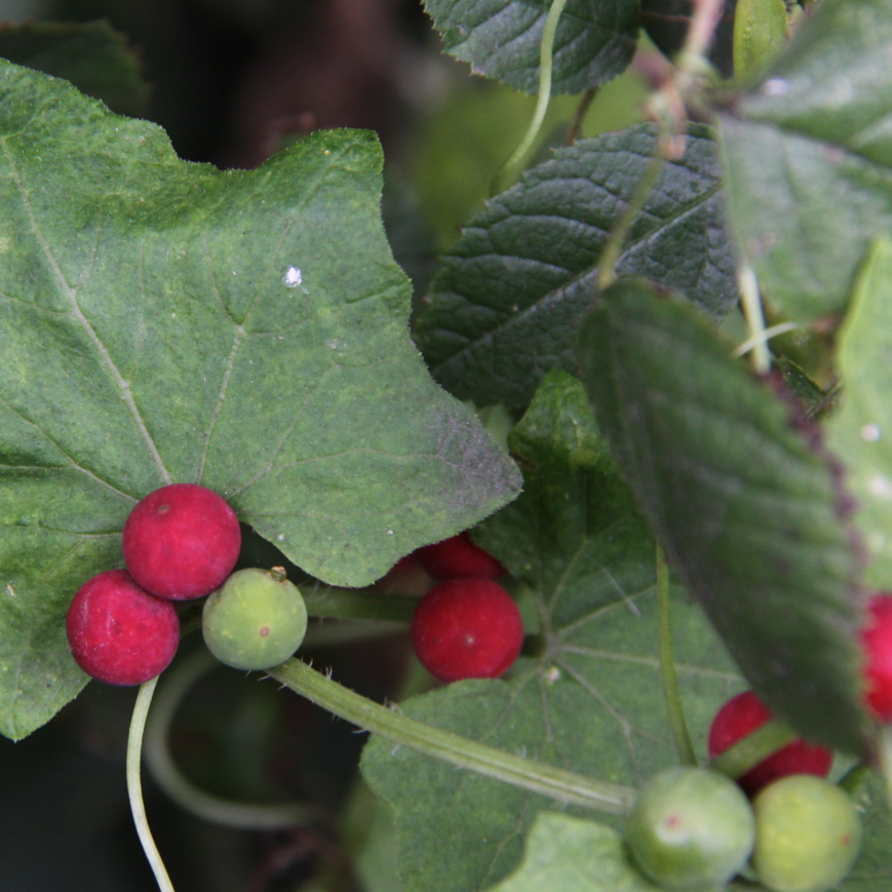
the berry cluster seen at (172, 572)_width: 0.6 inches
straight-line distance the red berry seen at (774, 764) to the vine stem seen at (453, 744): 0.8 inches
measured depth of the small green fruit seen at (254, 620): 4.1 inches
